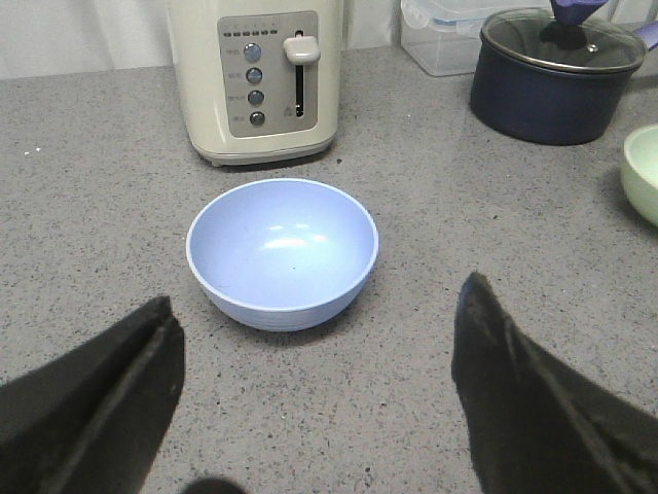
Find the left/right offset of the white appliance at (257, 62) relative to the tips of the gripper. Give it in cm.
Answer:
Maybe 5.5 centimetres to the left.
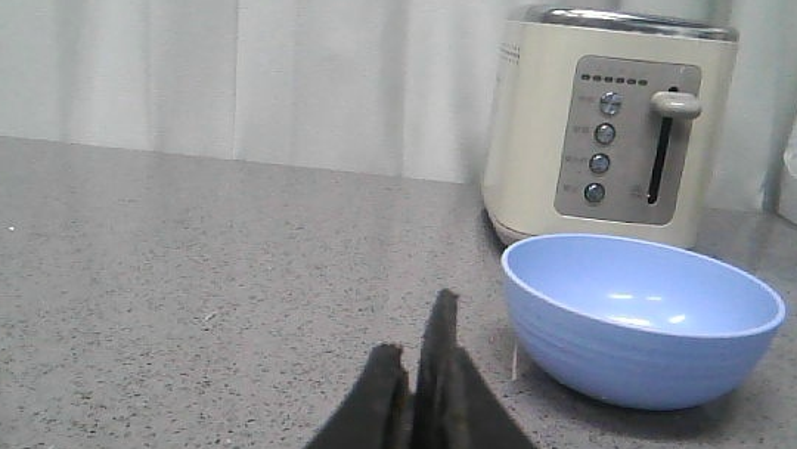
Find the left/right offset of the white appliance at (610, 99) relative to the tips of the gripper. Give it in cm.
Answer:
Maybe 12.8 centimetres to the right.
